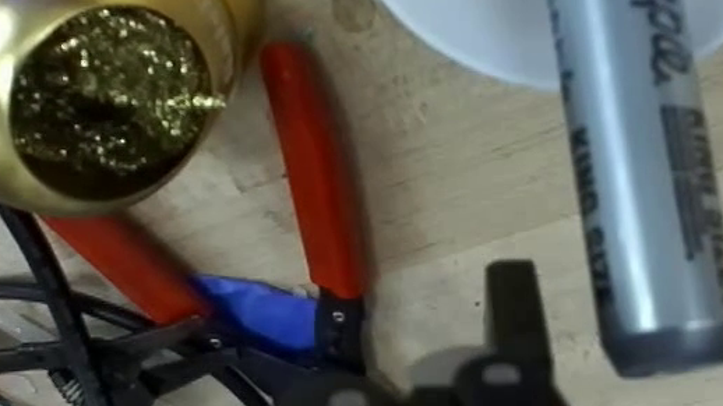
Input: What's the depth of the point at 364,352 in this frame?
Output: 350 mm
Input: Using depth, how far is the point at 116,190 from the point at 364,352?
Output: 132 mm
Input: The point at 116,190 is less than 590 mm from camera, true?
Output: yes
